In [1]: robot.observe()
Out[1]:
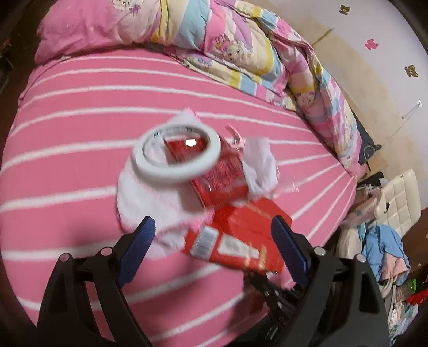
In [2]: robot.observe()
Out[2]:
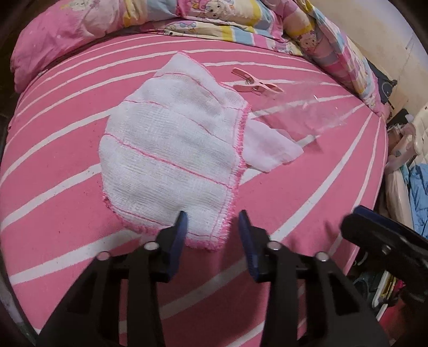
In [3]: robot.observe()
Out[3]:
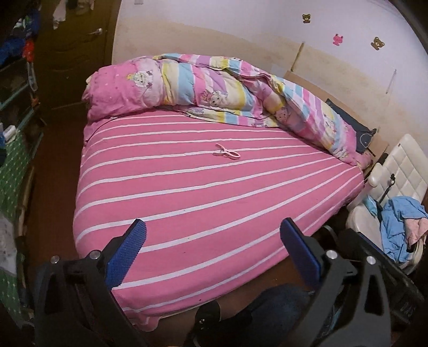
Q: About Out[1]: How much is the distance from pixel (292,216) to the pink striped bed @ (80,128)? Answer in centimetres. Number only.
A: 43.3
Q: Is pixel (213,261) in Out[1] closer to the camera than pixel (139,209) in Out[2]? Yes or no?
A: no
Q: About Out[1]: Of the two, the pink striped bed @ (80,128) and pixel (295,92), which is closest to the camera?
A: pink striped bed @ (80,128)
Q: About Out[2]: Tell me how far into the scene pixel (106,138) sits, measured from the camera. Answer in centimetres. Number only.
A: 10.8
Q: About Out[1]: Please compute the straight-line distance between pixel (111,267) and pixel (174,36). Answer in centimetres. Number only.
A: 47.5
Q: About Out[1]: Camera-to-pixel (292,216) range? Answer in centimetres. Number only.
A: 32.8
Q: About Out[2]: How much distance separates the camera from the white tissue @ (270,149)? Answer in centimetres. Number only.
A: 17.4
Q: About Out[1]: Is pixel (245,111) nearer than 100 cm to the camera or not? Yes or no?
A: yes
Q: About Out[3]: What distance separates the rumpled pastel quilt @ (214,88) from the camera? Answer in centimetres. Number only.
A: 69.6
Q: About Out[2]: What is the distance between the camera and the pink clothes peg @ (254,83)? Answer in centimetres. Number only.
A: 22.6
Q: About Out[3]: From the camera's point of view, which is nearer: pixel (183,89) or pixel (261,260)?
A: pixel (261,260)
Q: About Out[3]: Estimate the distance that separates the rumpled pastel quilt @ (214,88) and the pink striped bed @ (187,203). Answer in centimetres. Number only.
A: 56.6
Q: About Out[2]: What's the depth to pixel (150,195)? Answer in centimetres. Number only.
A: 10.7
